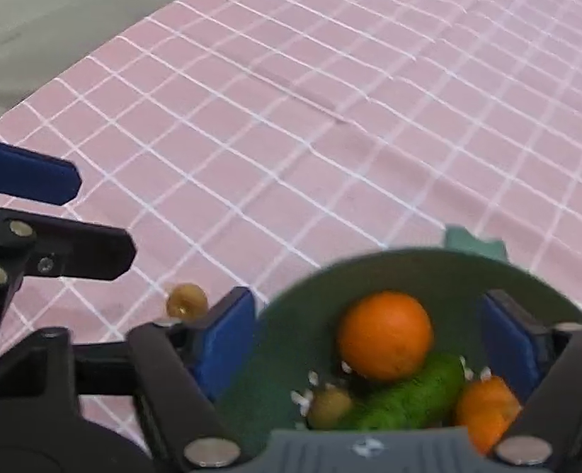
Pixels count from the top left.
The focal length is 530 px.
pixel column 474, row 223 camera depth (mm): 352
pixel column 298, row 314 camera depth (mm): 245
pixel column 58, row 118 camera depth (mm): 405
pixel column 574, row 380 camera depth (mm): 75
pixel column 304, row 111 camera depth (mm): 411
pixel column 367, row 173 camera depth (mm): 376
